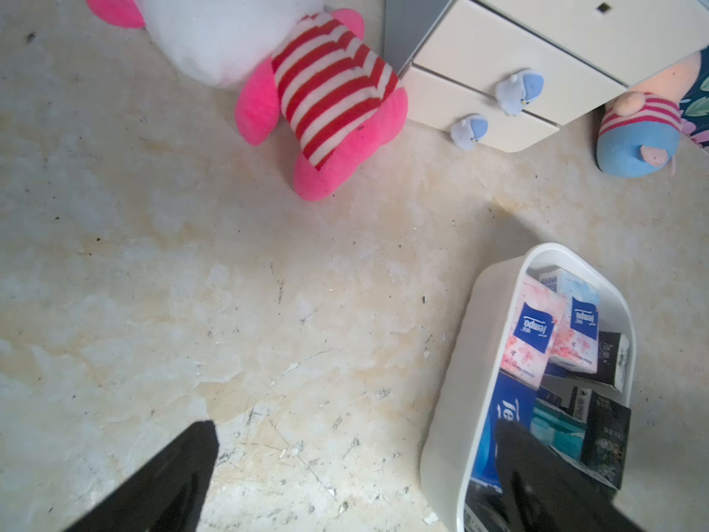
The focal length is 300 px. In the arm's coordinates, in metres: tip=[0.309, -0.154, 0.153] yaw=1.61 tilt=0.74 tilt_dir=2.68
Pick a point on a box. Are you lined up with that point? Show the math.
Box: pixel (574, 351)
Going straight down, the gripper lands at: (286, 369)
Error right in the image ≈ 0.226 m
Error up in the image ≈ 0.009 m
Image right, in the arm's axes = (cos(yaw), sin(yaw)) = (cos(1.61), sin(1.61)) = (-0.039, 0.999)
Image up, in the arm's axes = (-sin(yaw), cos(yaw)) = (-0.999, -0.039)
Move = error right · image right + error up · image up = 0.226 · (-0.039, 0.999) + 0.009 · (-0.999, -0.039) = (-0.018, 0.225) m
New position = tip + move = (0.309, -0.154) + (-0.018, 0.225) = (0.291, 0.071) m
Distance to move = √((-0.018)² + 0.225²) = 0.226 m
Lined up (within 0.02 m)? 0.226 ≥ 0.02, so no
